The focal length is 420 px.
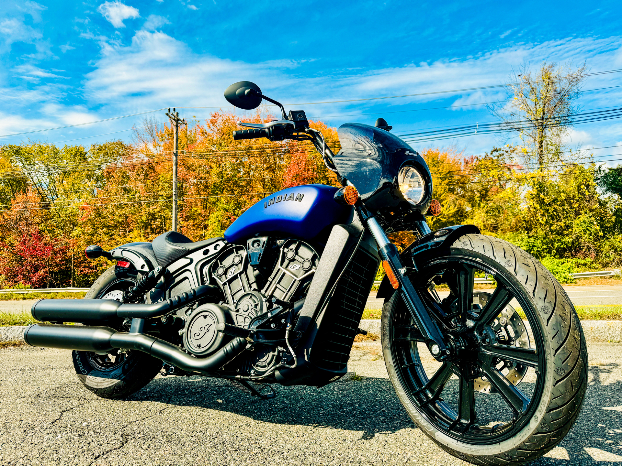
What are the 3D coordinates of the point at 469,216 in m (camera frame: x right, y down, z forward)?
(10.01, -1.05, 26.30)

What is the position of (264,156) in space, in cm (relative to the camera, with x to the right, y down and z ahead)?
(-270, -449, 2417)

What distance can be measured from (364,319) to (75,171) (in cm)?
3590

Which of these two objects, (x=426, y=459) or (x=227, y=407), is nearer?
(x=426, y=459)

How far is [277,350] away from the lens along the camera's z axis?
7.90 ft

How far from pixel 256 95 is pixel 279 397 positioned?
7.12ft

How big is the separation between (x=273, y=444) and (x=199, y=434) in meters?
0.48

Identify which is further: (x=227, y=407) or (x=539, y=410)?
(x=227, y=407)

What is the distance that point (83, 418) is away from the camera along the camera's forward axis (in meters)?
2.72

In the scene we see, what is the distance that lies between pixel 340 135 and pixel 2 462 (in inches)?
98.8

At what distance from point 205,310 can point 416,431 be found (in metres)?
1.46

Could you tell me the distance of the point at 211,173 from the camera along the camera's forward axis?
83.0 feet

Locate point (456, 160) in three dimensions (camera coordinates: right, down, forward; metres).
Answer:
(10.32, -5.12, 29.42)

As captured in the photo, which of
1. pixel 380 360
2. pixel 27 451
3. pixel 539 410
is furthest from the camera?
pixel 380 360

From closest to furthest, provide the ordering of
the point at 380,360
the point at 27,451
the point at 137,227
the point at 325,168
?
the point at 27,451
the point at 380,360
the point at 325,168
the point at 137,227

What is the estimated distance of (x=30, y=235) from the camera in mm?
29062

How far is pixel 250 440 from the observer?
234 centimetres

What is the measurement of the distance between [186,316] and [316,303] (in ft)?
3.42

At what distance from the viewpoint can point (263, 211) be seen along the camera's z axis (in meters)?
2.69

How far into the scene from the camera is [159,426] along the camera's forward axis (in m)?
2.58

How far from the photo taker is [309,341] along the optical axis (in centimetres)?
237

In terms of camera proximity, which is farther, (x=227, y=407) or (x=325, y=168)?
(x=325, y=168)

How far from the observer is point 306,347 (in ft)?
7.73
